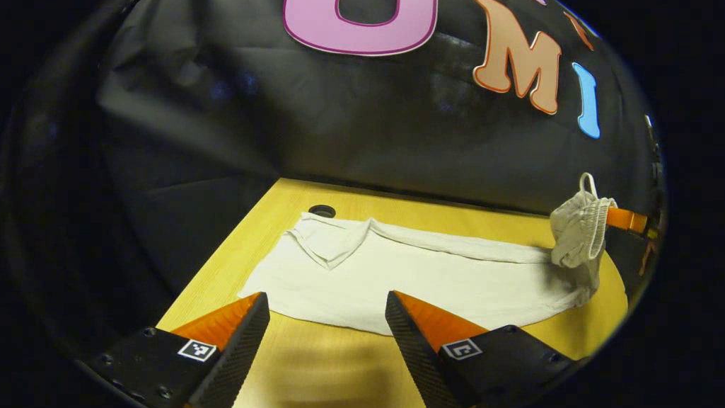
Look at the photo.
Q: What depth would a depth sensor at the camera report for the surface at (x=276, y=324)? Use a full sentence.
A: The camera is separated from the surface at (x=276, y=324) by 211 millimetres.
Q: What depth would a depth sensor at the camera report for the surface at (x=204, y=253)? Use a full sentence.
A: The camera is separated from the surface at (x=204, y=253) by 492 millimetres.
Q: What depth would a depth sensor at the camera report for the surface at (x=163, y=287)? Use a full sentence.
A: The camera is separated from the surface at (x=163, y=287) by 395 millimetres.
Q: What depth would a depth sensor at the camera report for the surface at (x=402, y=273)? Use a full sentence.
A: The camera is separated from the surface at (x=402, y=273) by 317 millimetres.
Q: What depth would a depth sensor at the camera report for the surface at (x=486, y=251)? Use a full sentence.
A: The camera is separated from the surface at (x=486, y=251) by 373 millimetres.
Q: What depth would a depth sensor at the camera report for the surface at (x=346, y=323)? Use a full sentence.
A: The camera is separated from the surface at (x=346, y=323) by 229 millimetres.
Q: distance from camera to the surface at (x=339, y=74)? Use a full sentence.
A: The surface at (x=339, y=74) appears at a camera distance of 351 millimetres.
